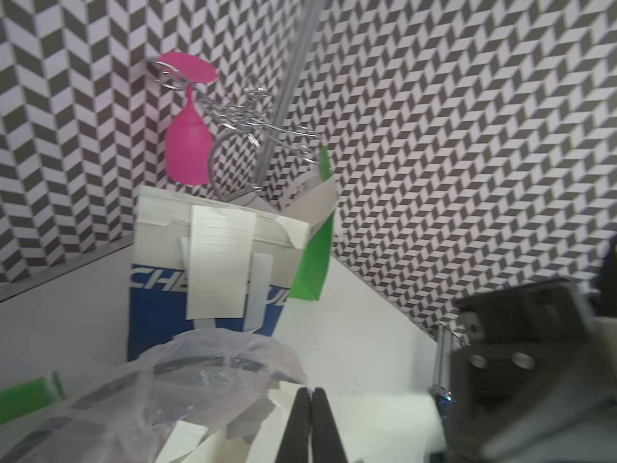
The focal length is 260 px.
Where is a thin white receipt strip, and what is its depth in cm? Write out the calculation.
Position in the image: (221, 230)
Endpoints: (217, 317), (224, 208)
Apparent size = √((224 - 217)² + (317 - 208)²) = 109 px
True size ≈ 13.1 cm
Depth = focal length · true size / apparent size = 260 · 13.1 / 109 = 31.2 cm
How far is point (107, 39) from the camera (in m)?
0.327
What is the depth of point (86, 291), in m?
0.434
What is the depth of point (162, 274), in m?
0.295
